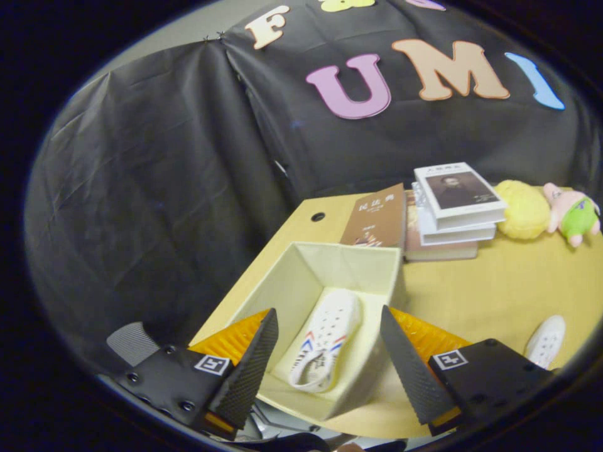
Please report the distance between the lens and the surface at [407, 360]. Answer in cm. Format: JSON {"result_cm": 7.2}
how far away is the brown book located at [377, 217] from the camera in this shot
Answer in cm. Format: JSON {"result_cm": 49.2}
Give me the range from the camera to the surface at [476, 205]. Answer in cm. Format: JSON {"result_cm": 29.6}
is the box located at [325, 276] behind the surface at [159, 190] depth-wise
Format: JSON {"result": false}
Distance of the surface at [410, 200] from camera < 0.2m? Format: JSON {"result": false}
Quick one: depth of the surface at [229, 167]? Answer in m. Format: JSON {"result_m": 0.844}
